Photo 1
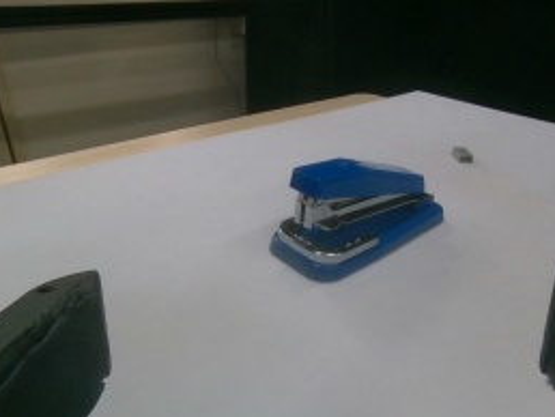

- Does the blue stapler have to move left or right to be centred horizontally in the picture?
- Left.
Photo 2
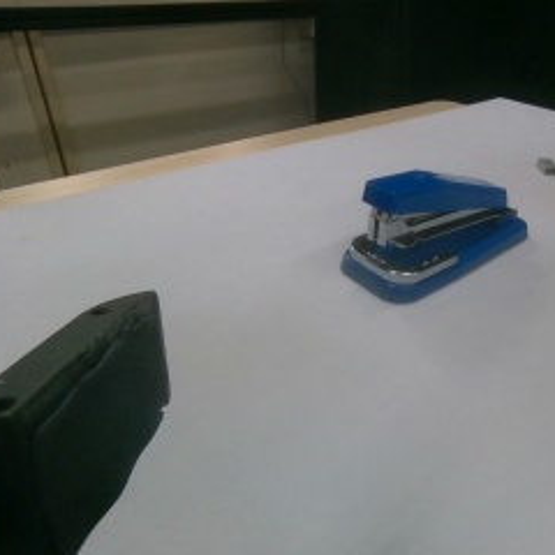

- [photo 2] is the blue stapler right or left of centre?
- Right.
